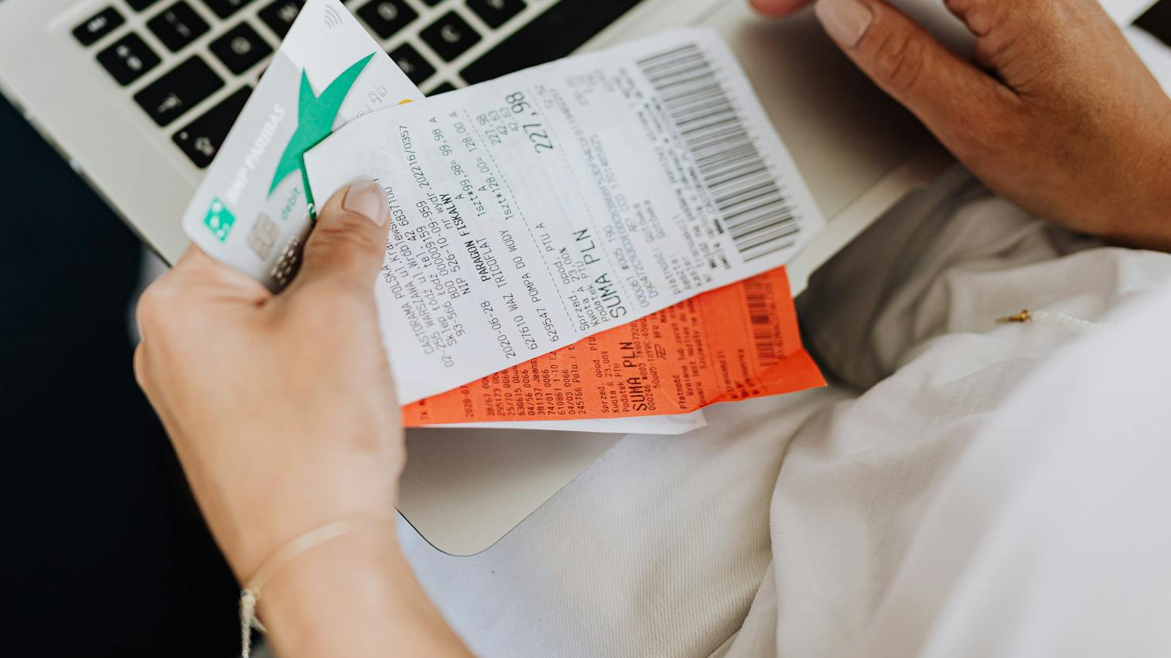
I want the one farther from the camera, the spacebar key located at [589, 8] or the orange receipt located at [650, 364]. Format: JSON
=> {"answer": "spacebar key"}
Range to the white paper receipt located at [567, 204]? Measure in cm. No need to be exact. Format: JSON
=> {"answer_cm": 41}
